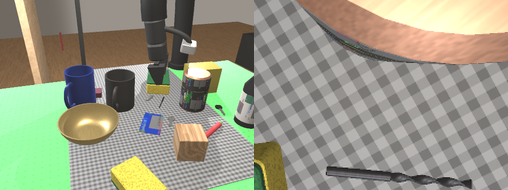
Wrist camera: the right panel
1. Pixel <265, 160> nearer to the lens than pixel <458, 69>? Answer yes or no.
Yes
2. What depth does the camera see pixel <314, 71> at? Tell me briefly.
From the lens, pixel <314, 71> is about 159 mm away.
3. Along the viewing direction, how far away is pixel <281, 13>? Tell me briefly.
Seen from the camera, pixel <281, 13> lies at a depth of 155 mm.
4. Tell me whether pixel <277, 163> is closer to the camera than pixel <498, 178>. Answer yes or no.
Yes
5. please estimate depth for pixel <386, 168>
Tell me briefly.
The distance from the camera to pixel <386, 168> is 165 mm.
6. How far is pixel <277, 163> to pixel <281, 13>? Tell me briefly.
Between pixel <277, 163> and pixel <281, 13>, the distance is 65 mm.
